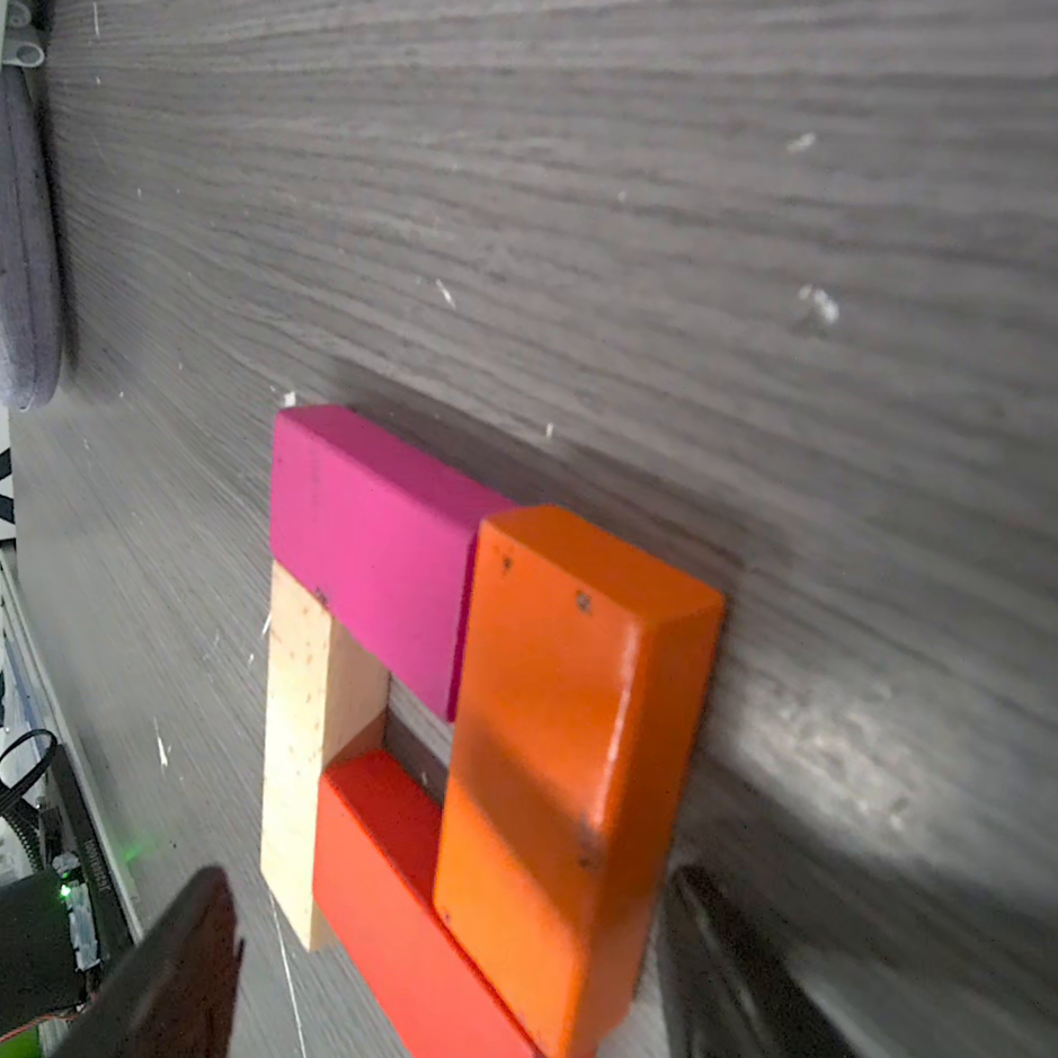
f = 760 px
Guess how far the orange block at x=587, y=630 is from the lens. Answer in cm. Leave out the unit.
8.5
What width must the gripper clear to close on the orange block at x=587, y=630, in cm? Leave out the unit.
3.1
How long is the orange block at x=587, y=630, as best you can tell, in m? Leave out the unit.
0.062
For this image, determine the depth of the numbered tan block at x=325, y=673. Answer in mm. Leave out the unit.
139
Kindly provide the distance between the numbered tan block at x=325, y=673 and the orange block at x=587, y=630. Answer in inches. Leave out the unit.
2.7
